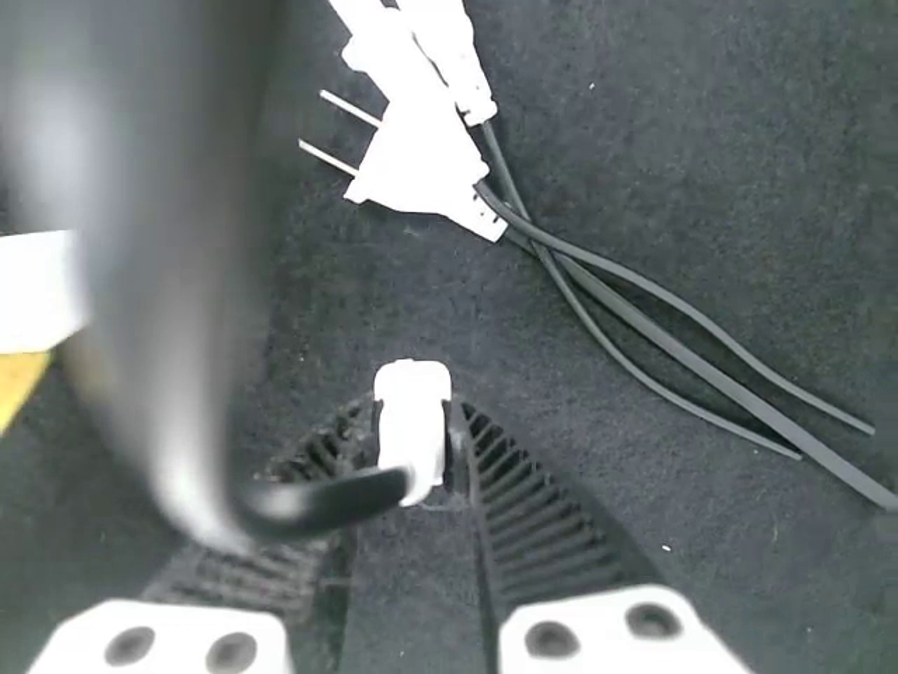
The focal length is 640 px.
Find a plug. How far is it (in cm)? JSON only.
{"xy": [423, 164], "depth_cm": 15.0}
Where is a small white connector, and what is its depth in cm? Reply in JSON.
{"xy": [441, 24], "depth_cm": 13.8}
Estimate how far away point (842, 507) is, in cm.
18.3
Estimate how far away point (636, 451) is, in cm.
17.8
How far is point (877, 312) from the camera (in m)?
0.167
